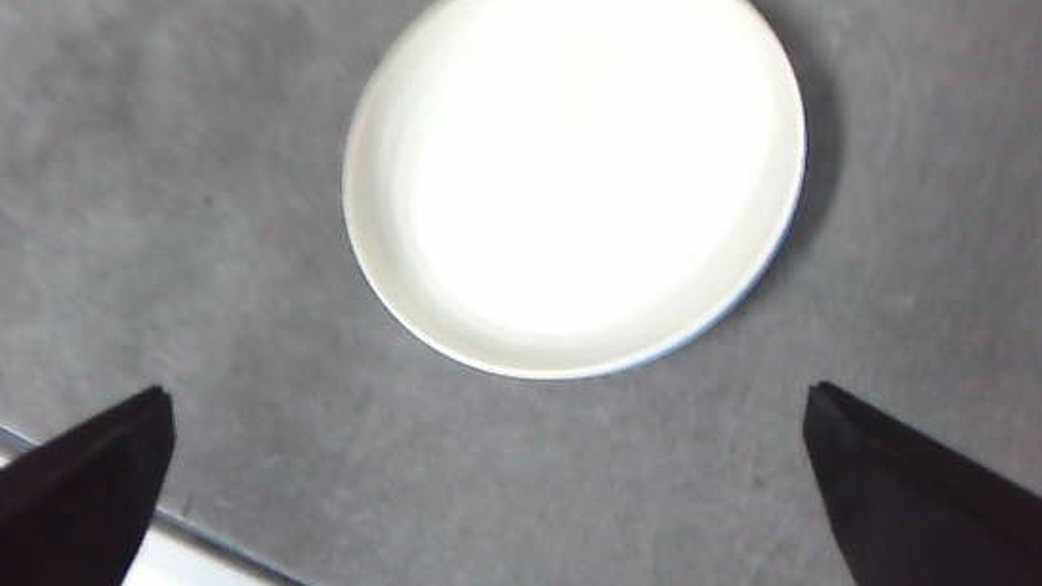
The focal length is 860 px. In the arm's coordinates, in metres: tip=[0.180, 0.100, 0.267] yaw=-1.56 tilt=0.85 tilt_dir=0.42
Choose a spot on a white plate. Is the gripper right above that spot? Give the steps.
White plate: pixel (573, 155)
Where the gripper would land: (748, 510)
Error right in the image ≈ -0.060 m
Error up in the image ≈ 0.156 m
Image right, in the arm's axes = (cos(yaw), sin(yaw)) = (cos(-1.56), sin(-1.56)) = (0.011, -1.000)
Image up, in the arm's axes = (-sin(yaw), cos(yaw)) = (1.000, 0.011)
Move = error right × image right + error up × image up = -0.060 × (0.011, -1.000) + 0.156 × (1.000, 0.011) = (0.155, 0.062) m
Goal = tip + move = (0.180, 0.100) + (0.155, 0.062) = (0.335, 0.162) m
Distance to move = √(0.155² + 0.062²) = 0.167 m
Lined up (within 0.02 m)? 0.167 ≥ 0.02, so no
